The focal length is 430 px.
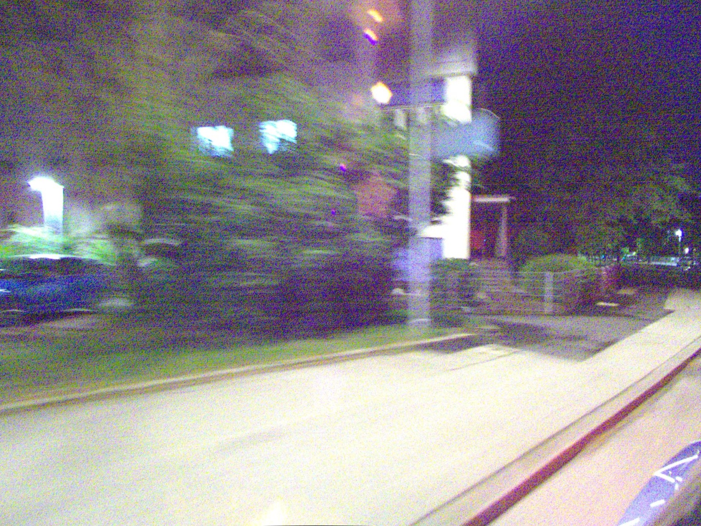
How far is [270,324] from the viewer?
293 inches

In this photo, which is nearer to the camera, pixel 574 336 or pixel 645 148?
pixel 574 336

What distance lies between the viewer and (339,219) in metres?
7.05

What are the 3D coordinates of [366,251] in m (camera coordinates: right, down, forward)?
(0.27, -0.20, 7.68)

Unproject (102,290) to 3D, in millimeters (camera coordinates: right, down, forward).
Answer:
(-4302, 464, 7260)

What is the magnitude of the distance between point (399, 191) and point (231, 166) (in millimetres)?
3039

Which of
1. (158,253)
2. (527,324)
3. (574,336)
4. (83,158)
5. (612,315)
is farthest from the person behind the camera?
(612,315)

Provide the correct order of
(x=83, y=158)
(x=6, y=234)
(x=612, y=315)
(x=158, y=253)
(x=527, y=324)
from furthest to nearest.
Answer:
1. (x=6, y=234)
2. (x=612, y=315)
3. (x=527, y=324)
4. (x=83, y=158)
5. (x=158, y=253)

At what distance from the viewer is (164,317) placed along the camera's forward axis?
6.59m

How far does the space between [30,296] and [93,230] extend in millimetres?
3657

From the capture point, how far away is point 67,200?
1897 centimetres

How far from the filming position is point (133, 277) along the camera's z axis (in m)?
6.72

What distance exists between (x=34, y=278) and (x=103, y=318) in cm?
357

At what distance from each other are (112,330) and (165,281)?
1361mm

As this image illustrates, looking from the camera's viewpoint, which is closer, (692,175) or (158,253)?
(158,253)

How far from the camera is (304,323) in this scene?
7032 millimetres

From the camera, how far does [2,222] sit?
20.3m

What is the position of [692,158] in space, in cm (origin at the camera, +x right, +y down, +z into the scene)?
(1523, -448, 2057)

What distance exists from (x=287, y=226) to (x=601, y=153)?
21.5m

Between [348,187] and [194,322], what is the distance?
11.5ft

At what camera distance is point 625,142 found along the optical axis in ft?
69.3

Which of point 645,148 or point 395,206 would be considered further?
point 645,148

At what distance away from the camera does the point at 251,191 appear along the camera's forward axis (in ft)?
24.9
